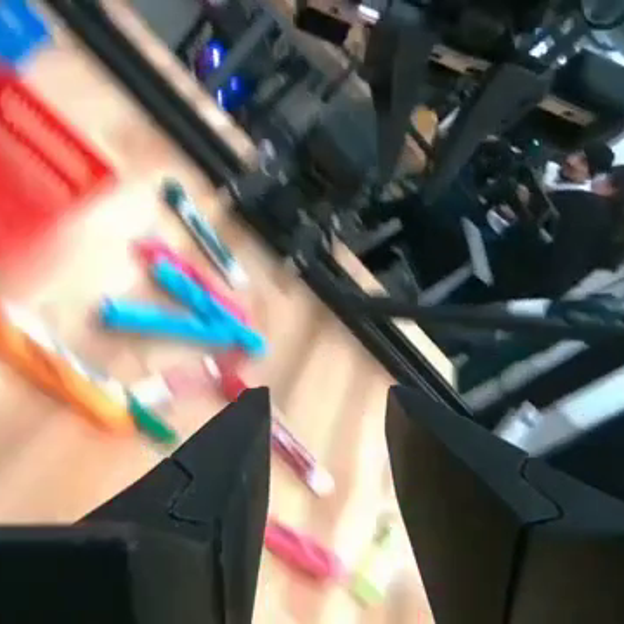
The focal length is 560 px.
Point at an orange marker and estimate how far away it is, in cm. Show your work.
Location: (11, 335)
Endpoints: (30, 379), (56, 342)
Size in the image = √((56 − 30)² + (379 − 342)²) = 45 px
Real size ≈ 2.8 cm
Depth = focal length × real size / size in the image = 560 × 2.8 / 45 = 34.8 cm
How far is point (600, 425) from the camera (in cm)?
273.4
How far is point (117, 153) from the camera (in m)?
0.538
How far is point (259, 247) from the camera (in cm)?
63.4
